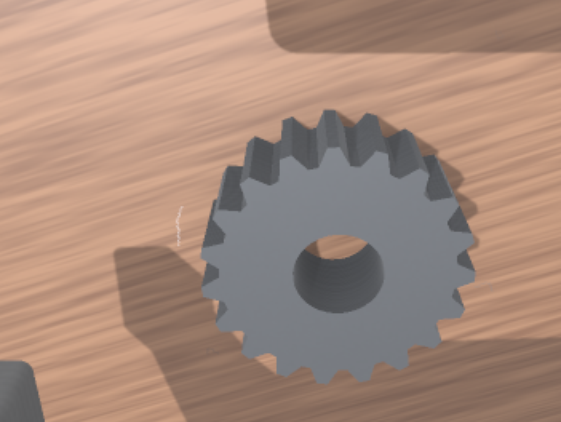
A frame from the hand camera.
Along the camera's viewing axis, pixel 390,232 is 10 cm out.
In this image, the depth of the gear located at 352,290 is roughly 11 cm.
Between pixel 173,3 and pixel 175,352, the greater distance from the camera belongs to pixel 175,352.
From the look of it, pixel 338,256 is 12 cm from the camera.
In camera coordinates, pixel 322,98 has a depth of 11 cm.
The distance between the camera and pixel 286,31 comes out to 10 cm.
The image puts pixel 318,266 at a depth of 12 cm.
